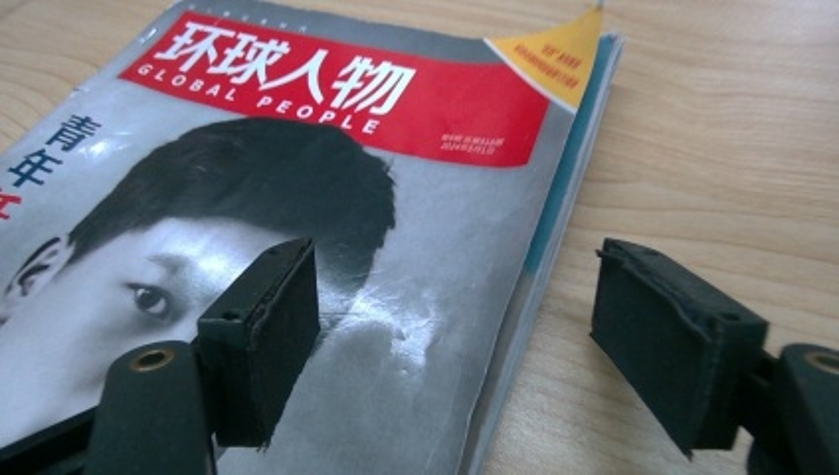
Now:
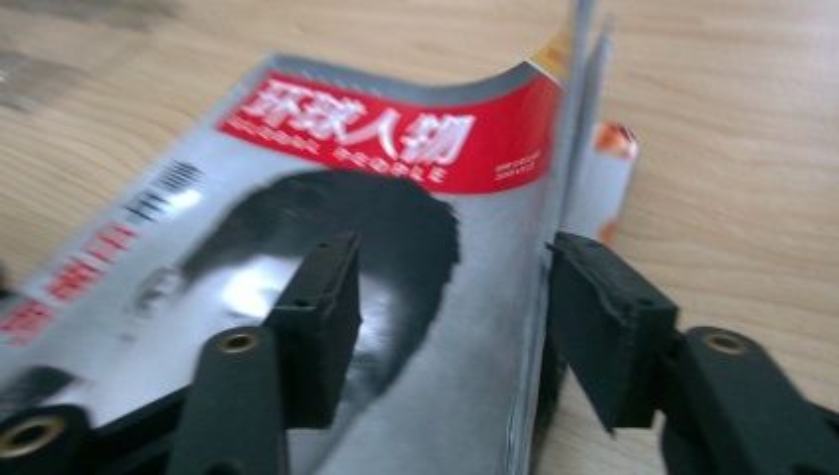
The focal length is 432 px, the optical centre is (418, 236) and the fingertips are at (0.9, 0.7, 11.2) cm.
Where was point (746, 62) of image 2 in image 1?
out of view
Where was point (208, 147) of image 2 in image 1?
[111, 99]
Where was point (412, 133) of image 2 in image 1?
[342, 76]
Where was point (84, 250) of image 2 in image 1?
out of view
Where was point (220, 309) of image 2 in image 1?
[116, 281]
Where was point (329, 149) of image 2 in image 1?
[248, 96]
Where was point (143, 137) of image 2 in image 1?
[39, 91]
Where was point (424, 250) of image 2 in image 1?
[353, 210]
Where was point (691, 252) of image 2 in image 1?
[648, 194]
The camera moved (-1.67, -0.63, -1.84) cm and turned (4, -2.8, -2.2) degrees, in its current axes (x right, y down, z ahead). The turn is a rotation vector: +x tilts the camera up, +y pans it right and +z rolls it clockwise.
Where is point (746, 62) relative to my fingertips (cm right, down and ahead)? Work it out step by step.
Match in image 1: out of view, so can't triangulate
Estimated depth ≈ 20.0 cm
Right of the camera ≈ 15.4 cm
Down from the camera ≈ -8.2 cm
Offset = (right, down, depth) - fingertips = (15.4, -8.2, 20.0) - (0.9, 0.7, 11.2) = (14.5, -8.9, 8.8) cm
Between the fingers? no
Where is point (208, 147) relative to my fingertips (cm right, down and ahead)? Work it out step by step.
Match in image 1: (111, 99)
Lens distortion: small
With the camera's turn undone = (111, 99) rotated by (-4, 2.8, 2.2) degrees = (152, 125)
Parallax in x = 152 - 208 = -56 px
Pixels from centre = 152 - 418 = -266 px
Depth = (focal length * move right - pixels from centre * move ahead) / parallax = (432 * (-1.67) - (-266) * (-1.84)) / (-56) = (-721.44 - 489.44) / (-56) = -1210.88 / (-56) = 21.6 cm
Right of the camera = (x - centre x) * depth / focal length = (208 - 418) * 21.6 / 432 = -10.5 cm
Down from the camera = (y - centre y) * depth / focal length = (147 - 236) * 21.6 / 432 = -4.5 cm
Offset = (right, down, depth) - fingertips = (-10.5, -4.5, 21.6) - (0.9, 0.7, 11.2) = (-11.4, -5.2, 10.4) cm
Between the fingers? no
